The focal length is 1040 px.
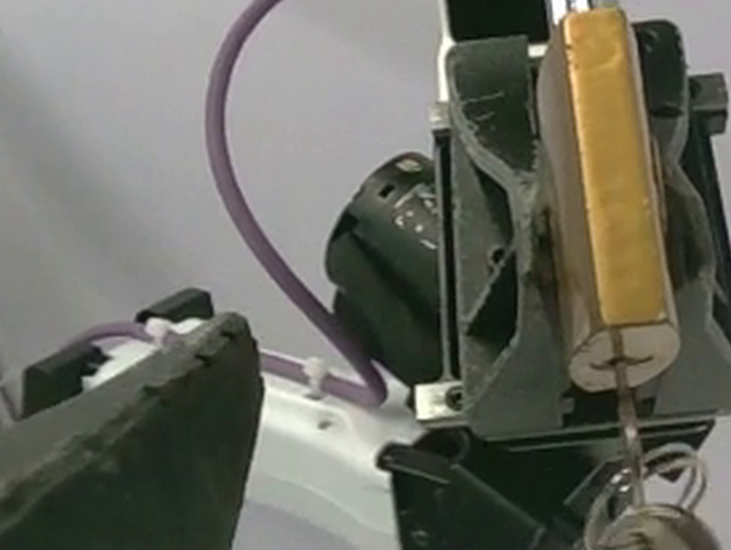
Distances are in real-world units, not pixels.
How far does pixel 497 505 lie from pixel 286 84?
20.76 inches

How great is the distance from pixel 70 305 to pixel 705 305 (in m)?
0.769

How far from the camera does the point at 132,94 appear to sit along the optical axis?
82.9cm

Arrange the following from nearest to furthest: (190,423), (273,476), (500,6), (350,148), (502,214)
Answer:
(190,423) → (502,214) → (500,6) → (273,476) → (350,148)

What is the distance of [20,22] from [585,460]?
0.639 meters

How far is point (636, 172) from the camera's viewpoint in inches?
5.19

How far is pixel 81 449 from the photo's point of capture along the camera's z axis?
101mm

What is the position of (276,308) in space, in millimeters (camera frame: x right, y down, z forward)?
(-68, 26, 863)

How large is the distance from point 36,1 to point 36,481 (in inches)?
31.19

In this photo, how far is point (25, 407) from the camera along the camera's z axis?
19.63 inches

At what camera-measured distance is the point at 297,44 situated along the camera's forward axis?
31.28 inches

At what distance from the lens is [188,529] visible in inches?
4.93

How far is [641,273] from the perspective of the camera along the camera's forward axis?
0.129 m

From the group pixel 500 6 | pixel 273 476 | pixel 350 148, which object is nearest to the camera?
pixel 500 6

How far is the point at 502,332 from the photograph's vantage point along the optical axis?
227 millimetres

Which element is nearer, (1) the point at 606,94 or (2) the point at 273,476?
(1) the point at 606,94

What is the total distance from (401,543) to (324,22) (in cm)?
50.4

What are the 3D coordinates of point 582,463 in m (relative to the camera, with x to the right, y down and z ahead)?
(0.073, 0.063, 0.343)

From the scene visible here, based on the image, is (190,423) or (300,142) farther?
(300,142)

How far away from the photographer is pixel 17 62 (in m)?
0.837

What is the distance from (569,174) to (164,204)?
29.00 inches

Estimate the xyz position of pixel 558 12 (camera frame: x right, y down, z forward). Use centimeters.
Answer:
(2.8, -3.9, 14.8)

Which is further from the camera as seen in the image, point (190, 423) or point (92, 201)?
point (92, 201)
